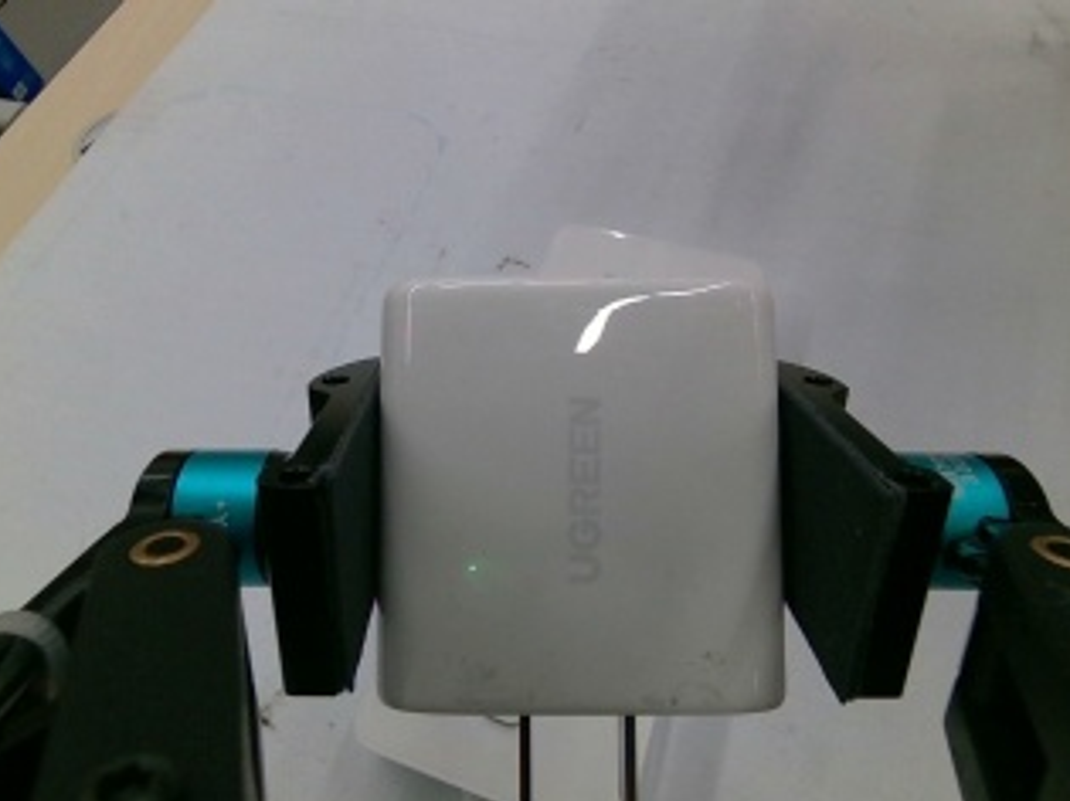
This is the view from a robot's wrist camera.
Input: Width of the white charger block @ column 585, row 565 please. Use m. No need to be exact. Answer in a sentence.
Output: A gripper closing on the white charger block @ column 585, row 565 needs an opening of about 0.05 m.
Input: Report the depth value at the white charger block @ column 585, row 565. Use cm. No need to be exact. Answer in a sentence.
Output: The camera is separated from the white charger block @ column 585, row 565 by 9 cm.
